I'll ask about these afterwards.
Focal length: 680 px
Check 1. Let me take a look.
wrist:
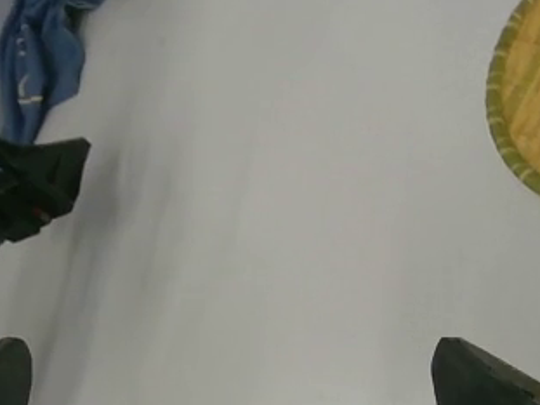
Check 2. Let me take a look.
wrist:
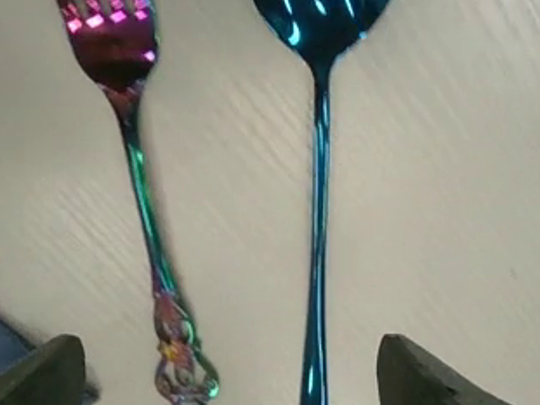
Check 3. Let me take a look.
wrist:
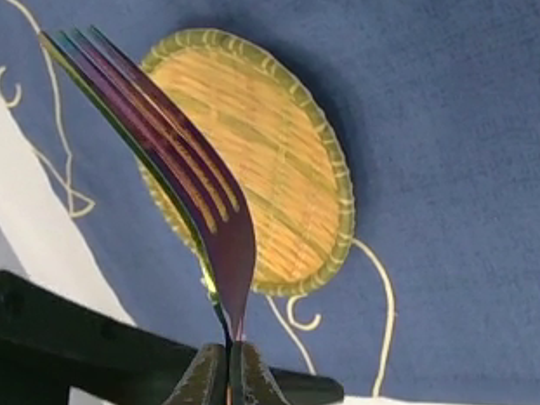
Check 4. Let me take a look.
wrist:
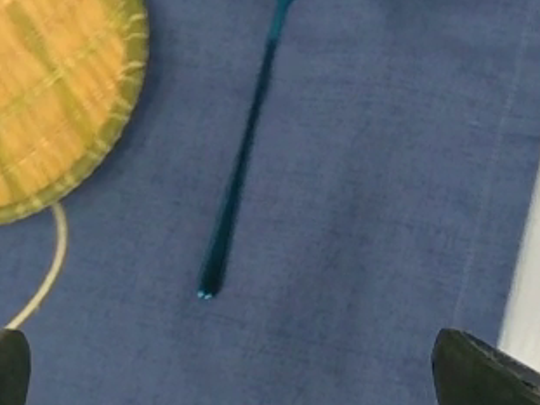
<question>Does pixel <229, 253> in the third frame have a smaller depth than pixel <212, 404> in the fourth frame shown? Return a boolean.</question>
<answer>True</answer>
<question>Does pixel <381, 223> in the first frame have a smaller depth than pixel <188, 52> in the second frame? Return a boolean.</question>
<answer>False</answer>
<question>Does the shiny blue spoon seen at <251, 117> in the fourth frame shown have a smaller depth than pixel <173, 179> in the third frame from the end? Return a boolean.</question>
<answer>False</answer>
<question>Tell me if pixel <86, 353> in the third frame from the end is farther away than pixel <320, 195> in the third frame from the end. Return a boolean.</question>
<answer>True</answer>
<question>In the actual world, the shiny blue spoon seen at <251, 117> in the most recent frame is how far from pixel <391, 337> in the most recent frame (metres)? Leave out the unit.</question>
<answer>0.127</answer>
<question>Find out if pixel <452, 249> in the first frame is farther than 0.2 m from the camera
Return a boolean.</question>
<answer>True</answer>
